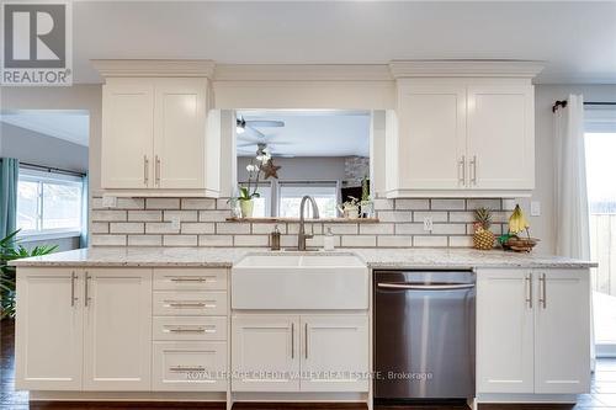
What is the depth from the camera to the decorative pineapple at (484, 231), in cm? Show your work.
Edges: (482, 207), (484, 250)
Physical size across the line of sight ≈ 32.5 cm
Size in pixels = √((484 − 482)² + (250 − 207)²) = 43 px
Focal length ≈ 360 px
Depth = focal length × physical size / size in pixels = 360 × 32.5 / 43 = 272.1 cm
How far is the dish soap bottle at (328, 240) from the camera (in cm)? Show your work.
Edges: (329, 227), (329, 250)
Physical size across the line of sight ≈ 17.8 cm
Size in pixels = 250 − 227 = 23 px
Depth = focal length × physical size / size in pixels = 360 × 17.8 / 23 = 278.6 cm
